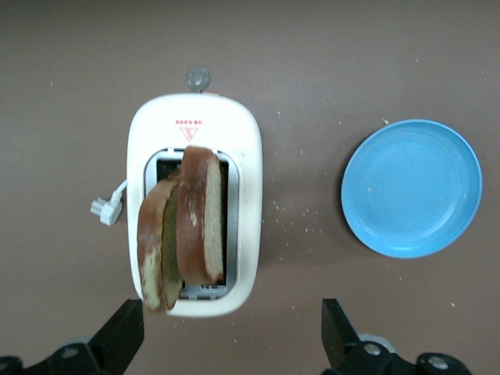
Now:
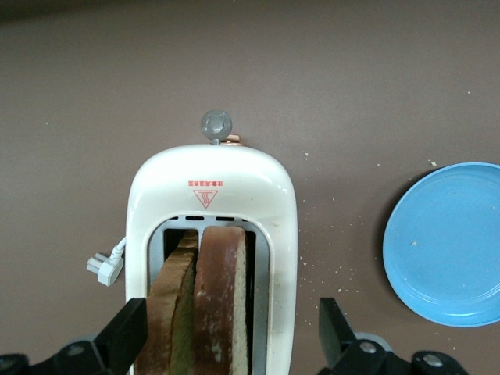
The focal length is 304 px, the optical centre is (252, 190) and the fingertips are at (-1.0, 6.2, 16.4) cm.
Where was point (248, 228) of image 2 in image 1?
[222, 158]
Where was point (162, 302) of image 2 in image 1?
[156, 201]
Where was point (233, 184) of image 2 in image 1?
[211, 123]
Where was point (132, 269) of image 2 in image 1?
[132, 190]
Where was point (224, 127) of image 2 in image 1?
[204, 80]
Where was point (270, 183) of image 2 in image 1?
[239, 121]
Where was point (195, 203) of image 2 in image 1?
[181, 138]
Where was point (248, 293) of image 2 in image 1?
[223, 211]
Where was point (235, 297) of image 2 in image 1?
[207, 189]
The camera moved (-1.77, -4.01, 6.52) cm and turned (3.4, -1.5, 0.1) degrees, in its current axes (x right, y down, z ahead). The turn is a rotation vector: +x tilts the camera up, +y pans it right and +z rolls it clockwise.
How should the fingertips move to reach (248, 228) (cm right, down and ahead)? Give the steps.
Match in image 1: (222, 158)
Lens distortion: small
Without the rotation = (222, 158) rotated by (-3.4, 1.5, -0.1) degrees = (230, 176)
Disparity in y = 176 - 228 = -52 px
Pixels from centre = 176 - 190 = -14 px
Depth = (focal length · move down - pixels from centre · move ahead) / disparity = (304 · (-4.01) - (-14) · 6.52) / (-52) = (-1219.04 - (-91.28)) / (-52) = -1127.76 / (-52) = 21.7 cm
Right of the camera = (x - centre x) · depth / focal length = (248 - 252) · 21.7 / 304 = -0.3 cm
Down from the camera = (y - centre y) · depth / focal length = (228 - 190) · 21.7 / 304 = 2.7 cm
Offset = (right, down, depth) - fingertips = (-0.3, 2.7, 21.7) - (-1.0, 6.2, 16.4) = (0.7, -3.5, 5.3) cm
Between the fingers? no
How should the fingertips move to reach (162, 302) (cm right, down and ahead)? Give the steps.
Match in image 1: (156, 201)
Lens distortion: small
Without the rotation = (156, 201) rotated by (-3.4, 1.5, -0.1) degrees = (164, 219)
Disparity in y = 219 - 302 = -83 px
Pixels from centre = 219 - 190 = 29 px
Depth = (focal length · move down - pixels from centre · move ahead) / disparity = (304 · (-4.01) - 29 · 6.52) / (-83) = (-1219.04 - 189.08) / (-83) = -1408.12 / (-83) = 17.0 cm
Right of the camera = (x - centre x) · depth / focal length = (162 - 252) · 17.0 / 304 = -5.0 cm
Down from the camera = (y - centre y) · depth / focal length = (302 - 190) · 17.0 / 304 = 6.3 cm
Offset = (right, down, depth) - fingertips = (-5.0, 6.3, 17.0) - (-1.0, 6.2, 16.4) = (-4.0, 0.1, 0.6) cm
Between the fingers? maybe
